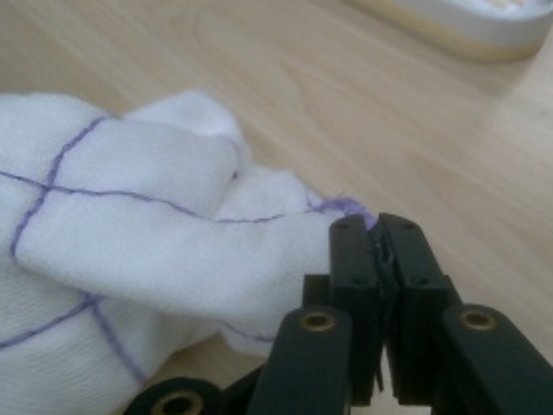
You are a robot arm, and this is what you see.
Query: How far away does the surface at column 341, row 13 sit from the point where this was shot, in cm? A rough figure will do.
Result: Roughly 25 cm.
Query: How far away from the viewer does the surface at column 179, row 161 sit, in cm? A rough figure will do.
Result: About 12 cm.
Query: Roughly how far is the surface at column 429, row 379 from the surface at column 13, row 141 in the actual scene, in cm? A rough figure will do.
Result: Around 10 cm, point to point.
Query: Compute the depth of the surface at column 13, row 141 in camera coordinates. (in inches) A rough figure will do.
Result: Depth: 4 in.
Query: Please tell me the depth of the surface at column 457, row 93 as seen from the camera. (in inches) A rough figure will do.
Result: Somewhere near 8 in.
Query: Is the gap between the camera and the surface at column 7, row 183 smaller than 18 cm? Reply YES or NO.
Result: YES
